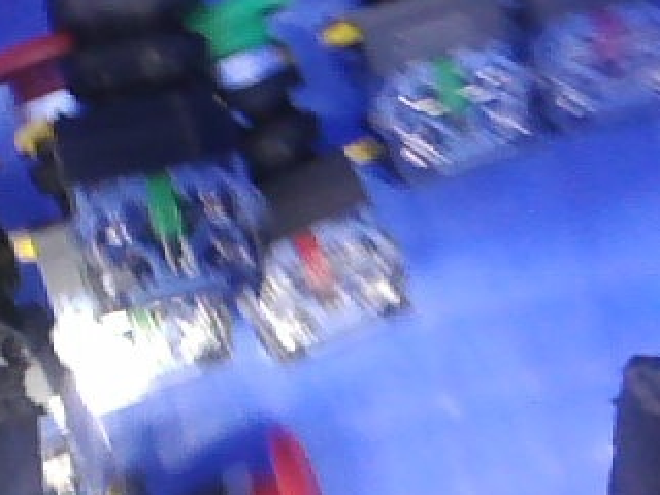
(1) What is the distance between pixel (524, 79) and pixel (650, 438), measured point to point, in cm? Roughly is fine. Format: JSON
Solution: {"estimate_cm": 14}
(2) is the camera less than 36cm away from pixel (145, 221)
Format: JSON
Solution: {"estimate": true}
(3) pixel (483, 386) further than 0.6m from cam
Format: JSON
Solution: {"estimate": false}
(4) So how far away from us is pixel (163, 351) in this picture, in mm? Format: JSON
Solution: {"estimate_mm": 215}
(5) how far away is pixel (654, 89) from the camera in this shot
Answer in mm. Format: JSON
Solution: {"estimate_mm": 227}
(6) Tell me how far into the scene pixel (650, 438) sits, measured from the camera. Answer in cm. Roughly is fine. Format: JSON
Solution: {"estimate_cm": 10}
